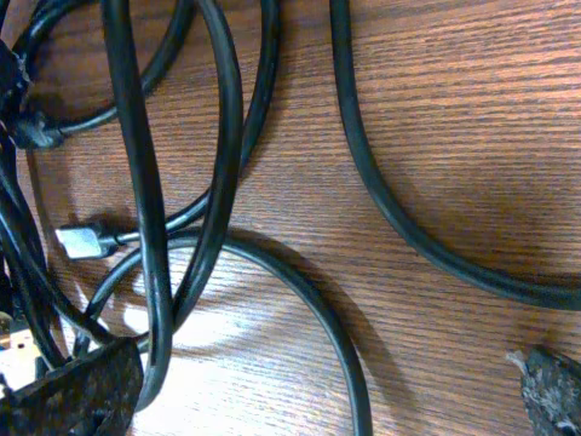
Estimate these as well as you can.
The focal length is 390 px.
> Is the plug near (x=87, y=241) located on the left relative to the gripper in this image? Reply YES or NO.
YES.
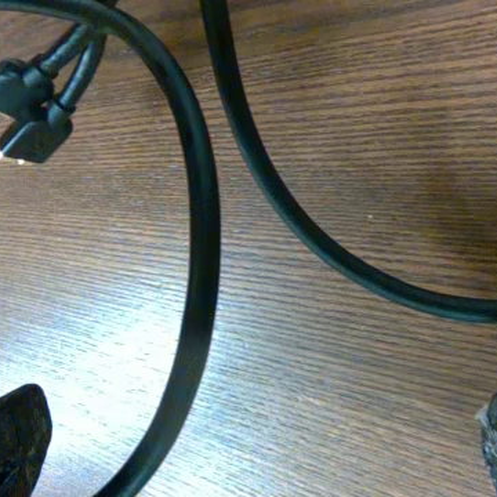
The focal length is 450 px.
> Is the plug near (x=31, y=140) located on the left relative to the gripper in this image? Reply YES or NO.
YES.
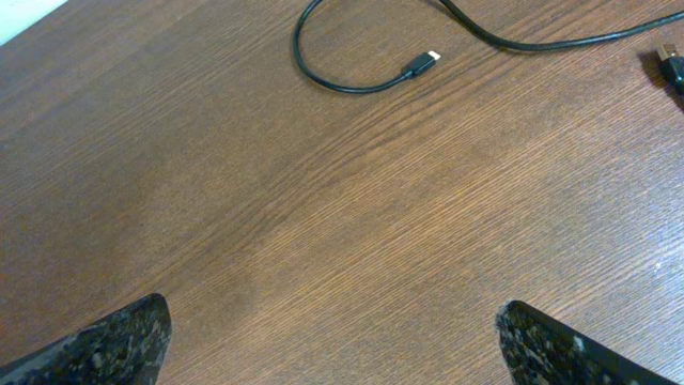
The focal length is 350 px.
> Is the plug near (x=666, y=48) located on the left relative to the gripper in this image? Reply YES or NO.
NO.
